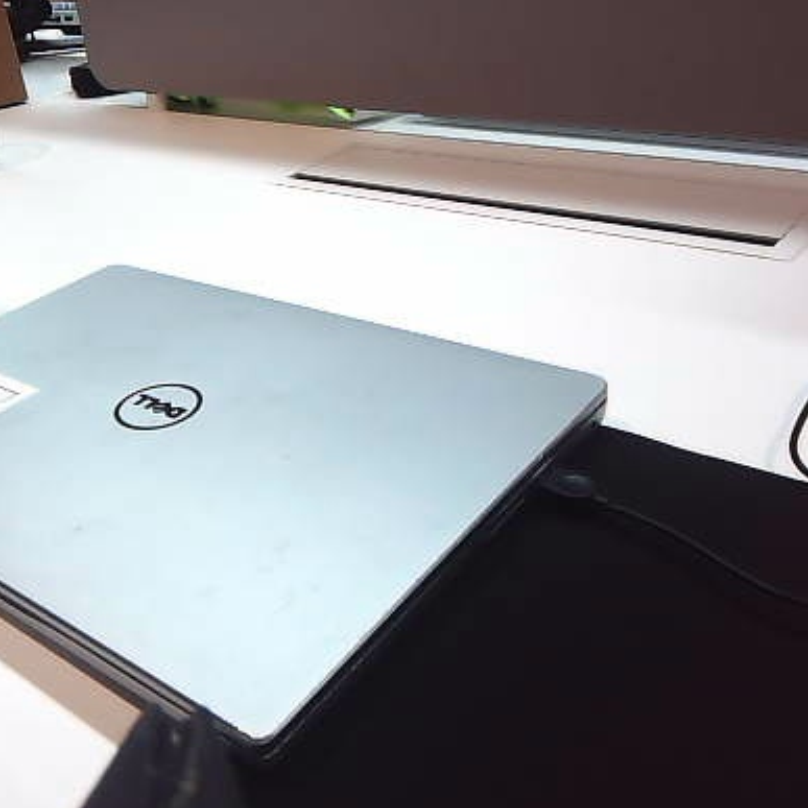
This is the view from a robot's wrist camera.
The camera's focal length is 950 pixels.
Q: How far does the hand have to reach forward to get level with the laptop at (195, 485)?
A: 9.0 inches more.
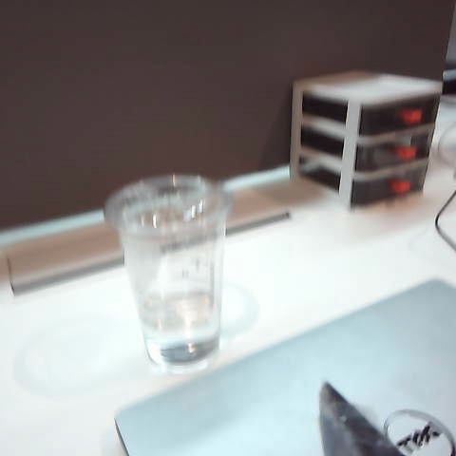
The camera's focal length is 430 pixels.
Q: How far does the hand have to reach forward to get level with the coffee cup at (170, 271)?
A: 7.3 inches more.
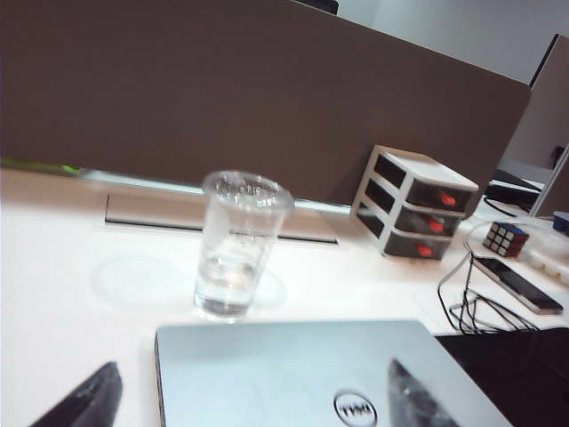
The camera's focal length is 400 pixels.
Q: How far does the hand have to reach forward to get level with the cup at (238, 245)?
A: 10.5 inches more.
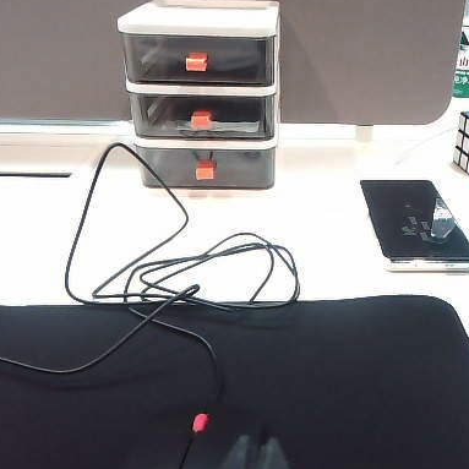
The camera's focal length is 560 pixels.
Q: How far does the hand have to reach forward to get level with the phone at (418, 224)?
A: 14.0 inches more.
